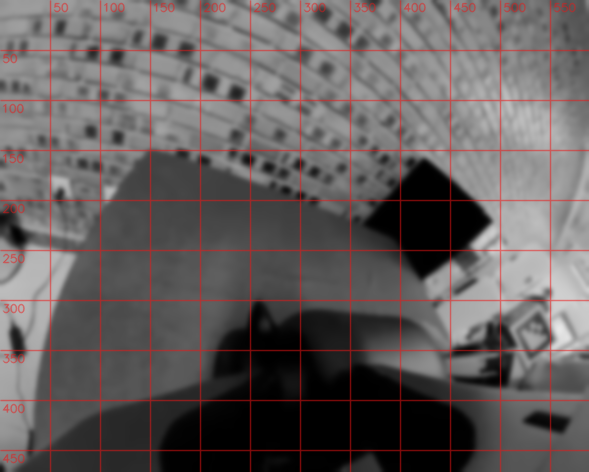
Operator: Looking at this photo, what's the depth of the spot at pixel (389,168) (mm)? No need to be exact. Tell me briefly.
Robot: 790 millimetres.
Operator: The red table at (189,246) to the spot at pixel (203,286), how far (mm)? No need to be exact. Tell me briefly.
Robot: approx 64 millimetres
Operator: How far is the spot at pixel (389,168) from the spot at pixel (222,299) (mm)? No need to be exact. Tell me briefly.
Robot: Close to 819 millimetres.
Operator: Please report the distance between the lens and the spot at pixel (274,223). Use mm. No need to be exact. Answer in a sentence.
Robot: The spot at pixel (274,223) sits about 405 millimetres away.
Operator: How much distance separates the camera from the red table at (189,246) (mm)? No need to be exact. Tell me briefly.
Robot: Roughly 273 millimetres.
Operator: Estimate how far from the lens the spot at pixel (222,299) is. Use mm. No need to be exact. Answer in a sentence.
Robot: I'd say 242 millimetres.
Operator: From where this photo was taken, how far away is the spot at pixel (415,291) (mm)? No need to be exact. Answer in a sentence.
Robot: Its depth is about 533 millimetres.
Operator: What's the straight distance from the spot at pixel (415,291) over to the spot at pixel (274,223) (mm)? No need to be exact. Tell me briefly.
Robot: roughly 461 millimetres
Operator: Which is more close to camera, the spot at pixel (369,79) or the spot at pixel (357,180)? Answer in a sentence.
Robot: The spot at pixel (369,79) sits closer.
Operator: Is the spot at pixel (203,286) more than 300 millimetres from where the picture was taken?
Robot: no
